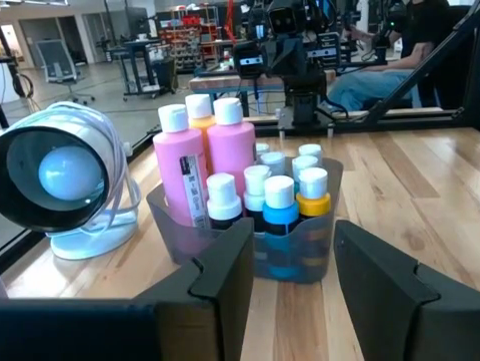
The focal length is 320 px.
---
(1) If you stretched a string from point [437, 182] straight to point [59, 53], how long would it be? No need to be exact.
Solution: Around 484 centimetres.
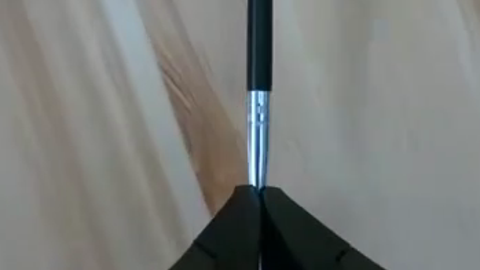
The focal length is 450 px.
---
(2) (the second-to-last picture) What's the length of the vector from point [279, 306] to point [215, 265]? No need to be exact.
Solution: I get 23 centimetres.
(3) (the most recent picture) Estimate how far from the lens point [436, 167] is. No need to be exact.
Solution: About 13 centimetres.
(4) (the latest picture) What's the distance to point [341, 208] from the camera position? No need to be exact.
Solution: 13 centimetres or so.
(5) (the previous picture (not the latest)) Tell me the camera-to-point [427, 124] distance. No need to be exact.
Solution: Its depth is about 63 centimetres.
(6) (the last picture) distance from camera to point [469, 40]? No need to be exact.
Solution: I'd estimate 14 centimetres.
